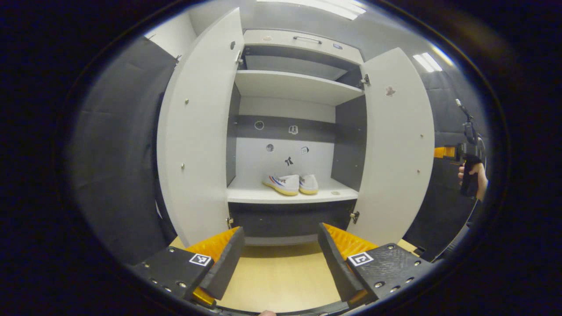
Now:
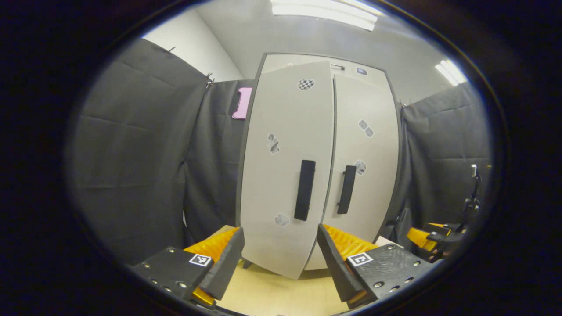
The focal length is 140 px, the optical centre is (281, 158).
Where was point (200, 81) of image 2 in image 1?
[169, 63]
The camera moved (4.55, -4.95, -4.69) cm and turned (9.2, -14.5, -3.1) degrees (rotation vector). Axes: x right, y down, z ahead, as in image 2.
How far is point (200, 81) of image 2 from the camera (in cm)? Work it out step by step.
Match in image 1: (169, 63)
Lens distortion: too large to triangulate
Depth ≈ 101.5 cm
